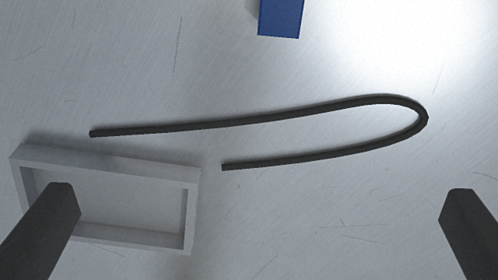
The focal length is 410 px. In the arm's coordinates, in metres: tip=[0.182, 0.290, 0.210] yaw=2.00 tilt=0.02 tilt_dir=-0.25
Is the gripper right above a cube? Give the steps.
Cube: pixel (280, 18)
Where the gripper would land: (264, 22)
Offset right in the image ~ 0.008 m
Offset up in the image ~ 0.010 m
Image right, in the arm's axes = (cos(yaw), sin(yaw)) = (cos(2.00), sin(2.00)) = (-0.416, 0.909)
Image up, in the arm's axes = (-sin(yaw), cos(yaw)) = (-0.909, -0.416)
Move = offset right * image right + offset up * image up = 0.008 * (-0.416, 0.909) + 0.010 * (-0.909, -0.416) = (-0.012, 0.003) m
New position = tip + move = (0.182, 0.290) + (-0.012, 0.003) = (0.170, 0.293) m
Distance to move = sqrt((-0.012)**2 + 0.003**2) = 0.012 m
Lined up (within 0.02 m)? 0.012 < 0.02, so yes
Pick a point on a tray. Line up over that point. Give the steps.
Tray: pixel (114, 199)
Where the gripper would land: (264, 22)
Offset right in the image ~ -0.112 m
Offset up in the image ~ -0.138 m
Image right, in the arm's axes = (cos(yaw), sin(yaw)) = (cos(2.00), sin(2.00)) = (-0.416, 0.909)
Image up, in the arm's axes = (-sin(yaw), cos(yaw)) = (-0.909, -0.416)
Move = offset right * image right + offset up * image up = -0.112 * (-0.416, 0.909) + (-0.138) * (-0.909, -0.416) = (0.172, -0.044) m
New position = tip + move = (0.182, 0.290) + (0.172, -0.044) = (0.354, 0.246) m
Distance to move = sqrt(0.172**2 + (-0.044)**2) = 0.178 m
Lined up before the move (within 0.02 m)? 0.178 >= 0.02, so no
